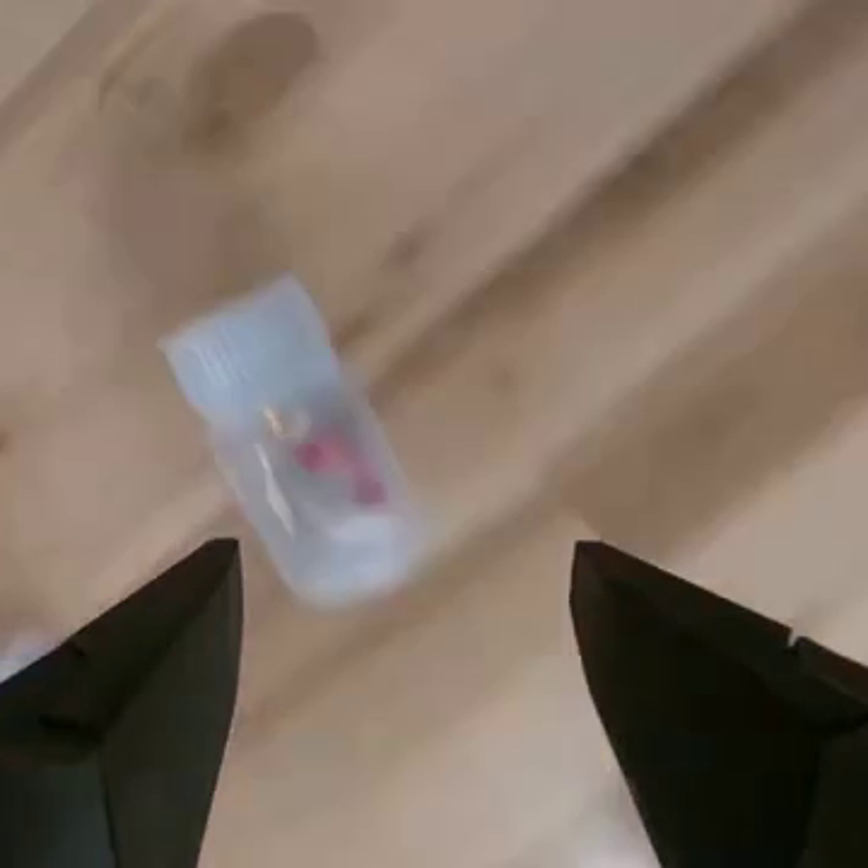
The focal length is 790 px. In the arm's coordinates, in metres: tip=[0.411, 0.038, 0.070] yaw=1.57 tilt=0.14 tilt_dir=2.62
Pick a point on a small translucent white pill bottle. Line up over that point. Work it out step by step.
Small translucent white pill bottle: pixel (300, 447)
Going straight down, the gripper lands at: (364, 446)
Offset right in the image ≈ -0.014 m
Offset up in the image ≈ 0.000 m
Image right, in the arm's axes = (cos(yaw), sin(yaw)) = (cos(1.57), sin(1.57)) = (0.001, 1.000)
Image up, in the arm's axes = (-sin(yaw), cos(yaw)) = (-1.000, 0.001)
Move = offset right · image right + offset up · image up = -0.014 · (0.001, 1.000) + 0.000 · (-1.000, 0.001) = (0.000, -0.014) m
Target = tip + move = (0.411, 0.038) + (0.000, -0.014) = (0.411, 0.024) m
Distance to move = √(0.000² + (-0.014)²) = 0.014 m
Lined up to begin with (within 0.02 m)? 0.014 < 0.02, so yes
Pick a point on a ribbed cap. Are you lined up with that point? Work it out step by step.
Ribbed cap: pixel (251, 353)
Going straight down, the gripper lands at: (364, 446)
Offset right in the image ≈ -0.024 m
Offset up in the image ≈ 0.022 m
Image right, in the arm's axes = (cos(yaw), sin(yaw)) = (cos(1.57), sin(1.57)) = (0.001, 1.000)
Image up, in the arm's axes = (-sin(yaw), cos(yaw)) = (-1.000, 0.001)
Move = offset right · image right + offset up · image up = -0.024 · (0.001, 1.000) + 0.022 · (-1.000, 0.001) = (-0.022, -0.024) m
Target = tip + move = (0.411, 0.038) + (-0.022, -0.024) = (0.389, 0.014) m
Distance to move = √((-0.022)² + (-0.024)²) = 0.033 m
Lined up (within 0.02 m)? 0.033 ≥ 0.02, so no
